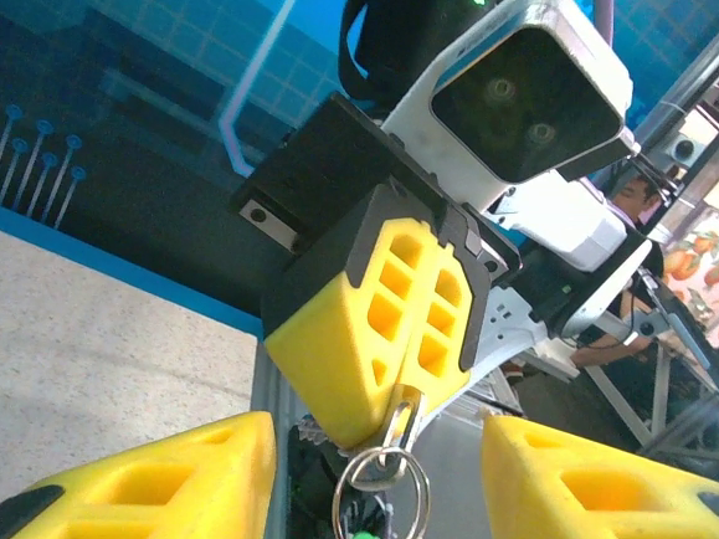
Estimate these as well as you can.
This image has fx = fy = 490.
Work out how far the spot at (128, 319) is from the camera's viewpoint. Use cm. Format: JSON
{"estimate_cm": 62.3}
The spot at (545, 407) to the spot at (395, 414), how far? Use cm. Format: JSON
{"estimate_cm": 306.2}
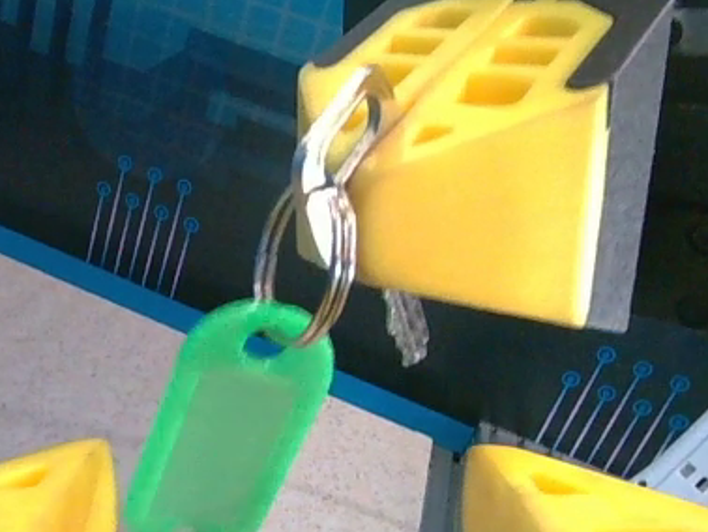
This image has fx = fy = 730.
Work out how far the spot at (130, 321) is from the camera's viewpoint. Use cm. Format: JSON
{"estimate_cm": 74.9}
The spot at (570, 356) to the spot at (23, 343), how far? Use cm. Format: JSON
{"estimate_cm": 53.0}
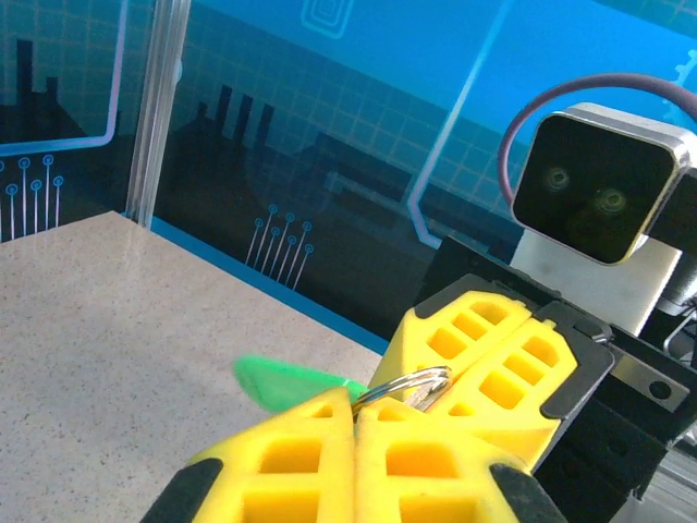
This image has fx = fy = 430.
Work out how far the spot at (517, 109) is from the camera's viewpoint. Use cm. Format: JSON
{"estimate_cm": 60.5}
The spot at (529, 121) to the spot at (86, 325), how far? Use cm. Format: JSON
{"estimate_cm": 67.7}
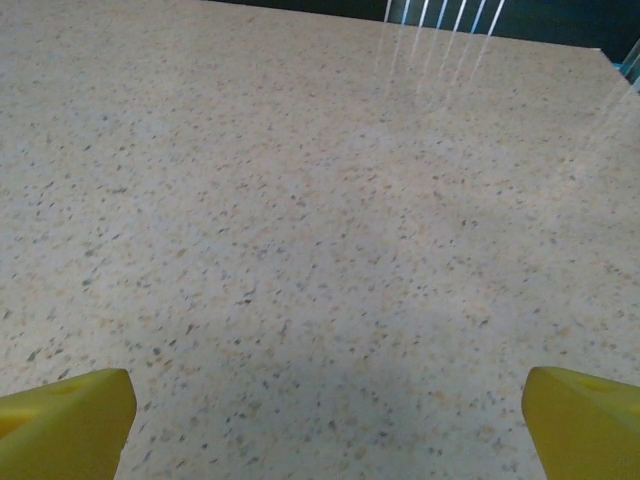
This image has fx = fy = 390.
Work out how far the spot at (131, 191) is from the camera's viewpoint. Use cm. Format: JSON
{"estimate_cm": 21.8}
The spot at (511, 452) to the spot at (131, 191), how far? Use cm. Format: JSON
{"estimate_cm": 22.1}
